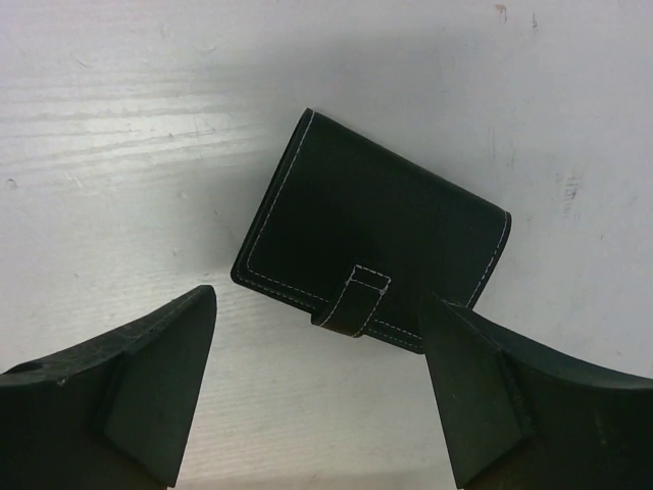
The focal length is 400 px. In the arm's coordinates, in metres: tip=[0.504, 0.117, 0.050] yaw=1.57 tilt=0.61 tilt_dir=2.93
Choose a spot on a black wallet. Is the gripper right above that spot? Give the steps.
Black wallet: at (372, 235)
Going straight down, the gripper lands at: (311, 277)
Gap right in the image ≈ 0.026 m
Gap up in the image ≈ 0.017 m
Image right, in the arm's axes = (cos(yaw), sin(yaw)) = (cos(1.57), sin(1.57)) = (0.001, 1.000)
Image up, in the arm's axes = (-sin(yaw), cos(yaw)) = (-1.000, 0.001)
Move = gap right × image right + gap up × image up = 0.026 × (0.001, 1.000) + 0.017 × (-1.000, 0.001) = (-0.017, 0.026) m
Goal = tip + move = (0.504, 0.117) + (-0.017, 0.026) = (0.487, 0.143) m
Distance to move = √((-0.017)² + 0.026²) = 0.031 m
Lined up (within 0.02 m)? 0.031 ≥ 0.02, so no
